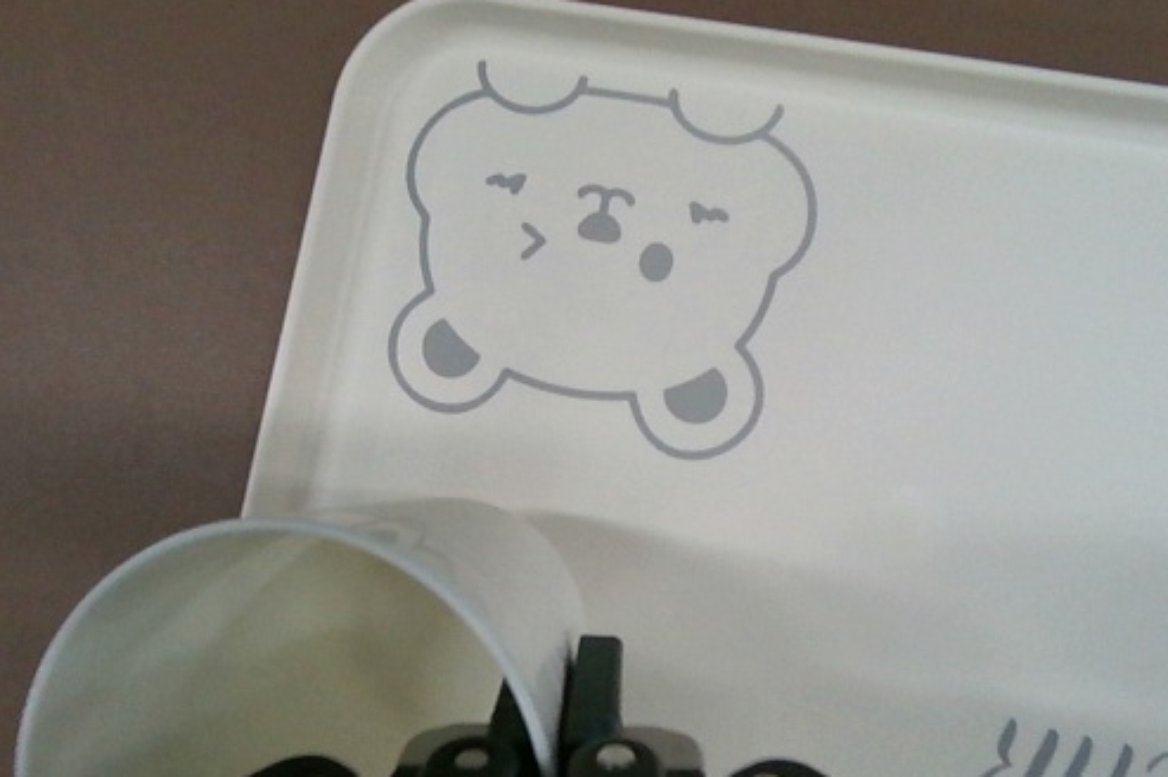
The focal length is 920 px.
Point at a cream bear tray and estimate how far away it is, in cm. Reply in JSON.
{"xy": [925, 394], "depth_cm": 21.7}
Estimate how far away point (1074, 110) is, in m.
0.217
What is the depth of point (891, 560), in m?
0.214
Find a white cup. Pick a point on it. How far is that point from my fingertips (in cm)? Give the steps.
Where the fingertips would meet: pixel (565, 722), depth: about 16.4 cm
White cup: pixel (254, 643), depth: about 16.8 cm
Forward = object depth - fingertip depth = 16.8 - 16.4 = 0.4 cm
Right of the fingertips: about -5.7 cm
Down from the fingertips: about -1.3 cm
Distance = sqrt(forward^2 + right^2 + down^2) = sqrt(0.4^2 + (-5.7)^2 + (-1.3)^2) = 5.9 cm
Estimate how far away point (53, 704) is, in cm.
12.4
